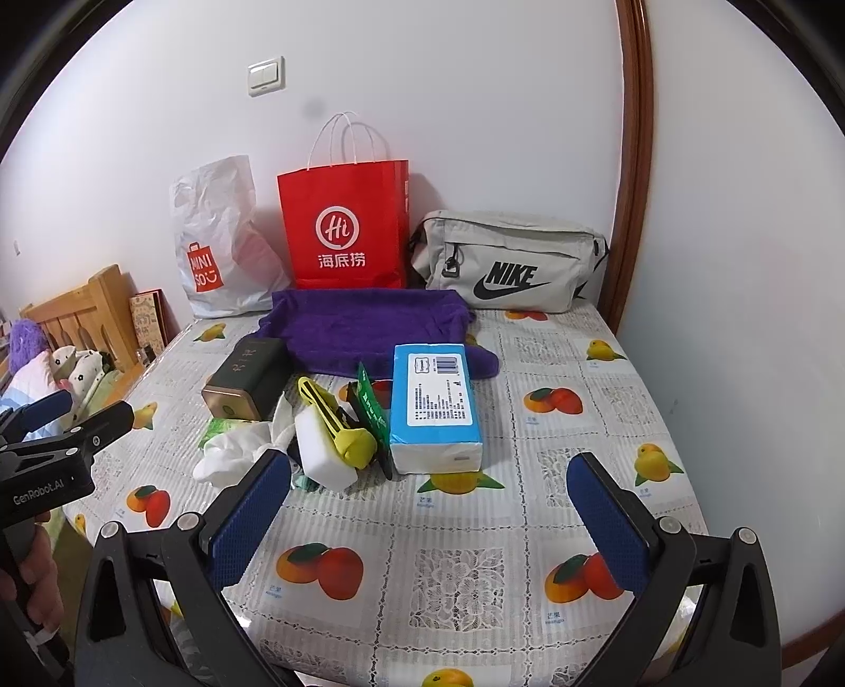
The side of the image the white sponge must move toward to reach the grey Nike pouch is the right.
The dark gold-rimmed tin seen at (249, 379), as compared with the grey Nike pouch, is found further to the left in the image.
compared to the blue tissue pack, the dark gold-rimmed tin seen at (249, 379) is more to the left in this shot.
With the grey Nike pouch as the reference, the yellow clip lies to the left in the picture.
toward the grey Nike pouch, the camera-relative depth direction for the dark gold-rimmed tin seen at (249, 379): farther
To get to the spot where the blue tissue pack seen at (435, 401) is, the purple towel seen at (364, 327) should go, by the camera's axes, 12.0 cm to the right, 9.9 cm down and 22.1 cm back.
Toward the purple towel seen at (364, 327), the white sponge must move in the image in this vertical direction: up.
